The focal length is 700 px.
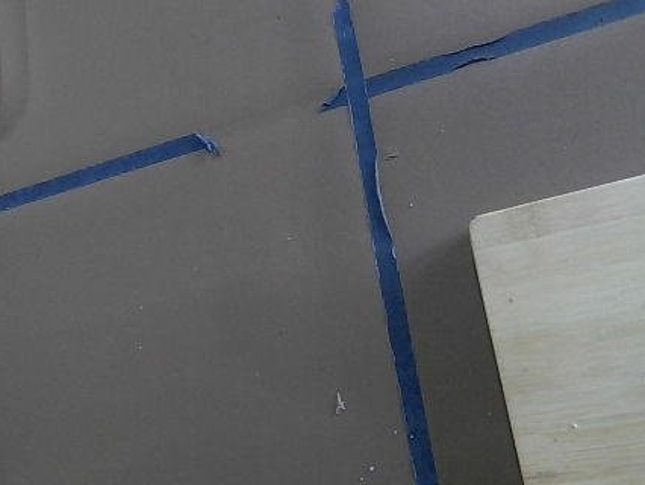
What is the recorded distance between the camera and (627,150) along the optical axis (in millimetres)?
305

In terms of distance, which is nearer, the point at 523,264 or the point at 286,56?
the point at 523,264

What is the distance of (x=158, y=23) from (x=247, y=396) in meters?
0.214

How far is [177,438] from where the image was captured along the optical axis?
13.87 inches

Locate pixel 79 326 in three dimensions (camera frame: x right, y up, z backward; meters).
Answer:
(-0.134, -0.046, -0.383)

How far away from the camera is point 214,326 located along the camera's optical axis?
356mm

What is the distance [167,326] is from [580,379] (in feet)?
0.667

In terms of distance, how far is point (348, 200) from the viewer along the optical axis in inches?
13.47

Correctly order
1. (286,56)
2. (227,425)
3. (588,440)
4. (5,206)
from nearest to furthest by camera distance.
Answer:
1. (588,440)
2. (227,425)
3. (286,56)
4. (5,206)

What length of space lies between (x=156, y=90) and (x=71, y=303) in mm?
128

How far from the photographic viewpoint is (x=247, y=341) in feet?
1.143

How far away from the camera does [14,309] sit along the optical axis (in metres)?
0.399

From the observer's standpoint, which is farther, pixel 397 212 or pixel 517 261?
pixel 397 212

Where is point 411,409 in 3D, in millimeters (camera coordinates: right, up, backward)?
(40, -76, -316)

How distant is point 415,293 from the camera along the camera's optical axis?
1.063 feet

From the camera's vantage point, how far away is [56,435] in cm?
37.6

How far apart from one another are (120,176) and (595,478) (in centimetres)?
28.0

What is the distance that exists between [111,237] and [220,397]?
11.0cm

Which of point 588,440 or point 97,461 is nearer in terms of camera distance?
point 588,440

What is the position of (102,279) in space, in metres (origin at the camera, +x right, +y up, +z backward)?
(-0.121, -0.020, -0.383)

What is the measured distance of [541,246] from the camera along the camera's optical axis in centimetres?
29.5

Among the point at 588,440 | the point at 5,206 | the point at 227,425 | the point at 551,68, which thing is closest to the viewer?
the point at 588,440

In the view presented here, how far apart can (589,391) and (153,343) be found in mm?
214
